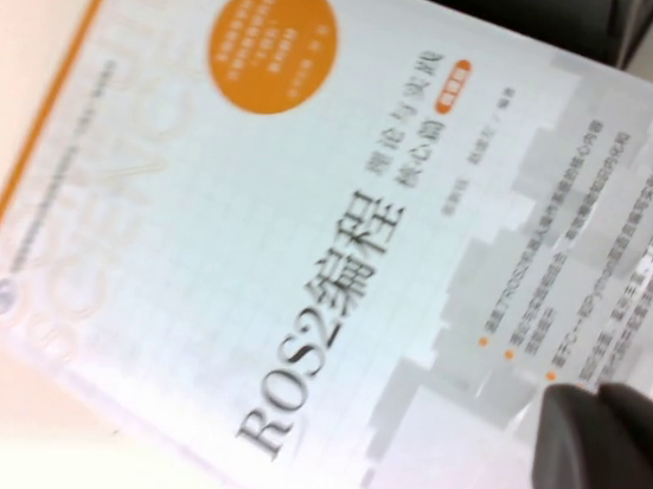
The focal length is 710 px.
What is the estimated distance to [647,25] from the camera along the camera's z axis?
266 millimetres

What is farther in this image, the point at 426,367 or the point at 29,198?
the point at 29,198

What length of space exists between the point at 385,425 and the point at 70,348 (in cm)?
13.6

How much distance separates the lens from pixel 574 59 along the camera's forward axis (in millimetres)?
251

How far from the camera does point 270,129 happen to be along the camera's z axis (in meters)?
0.28

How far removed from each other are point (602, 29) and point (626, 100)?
0.086 feet

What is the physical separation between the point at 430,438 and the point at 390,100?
124mm

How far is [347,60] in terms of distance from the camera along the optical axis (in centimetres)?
27.2

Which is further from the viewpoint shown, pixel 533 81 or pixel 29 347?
pixel 29 347

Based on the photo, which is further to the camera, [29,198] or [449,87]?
[29,198]

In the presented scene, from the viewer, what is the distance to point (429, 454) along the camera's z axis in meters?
0.26

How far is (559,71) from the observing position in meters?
0.25

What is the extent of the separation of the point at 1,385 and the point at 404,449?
0.21m

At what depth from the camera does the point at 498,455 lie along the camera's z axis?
0.815 ft

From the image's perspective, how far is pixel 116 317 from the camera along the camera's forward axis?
0.29m

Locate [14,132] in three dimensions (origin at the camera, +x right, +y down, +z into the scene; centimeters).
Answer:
(-15.2, -5.5, 34.4)

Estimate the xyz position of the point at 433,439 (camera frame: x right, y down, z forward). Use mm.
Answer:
(37, 69, 255)

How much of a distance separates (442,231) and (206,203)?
9.4 cm

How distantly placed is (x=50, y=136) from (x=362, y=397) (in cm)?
17.3

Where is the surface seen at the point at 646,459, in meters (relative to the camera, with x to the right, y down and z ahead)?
(0.040, 0.027, 0.091)

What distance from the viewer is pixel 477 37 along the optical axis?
10.22 inches
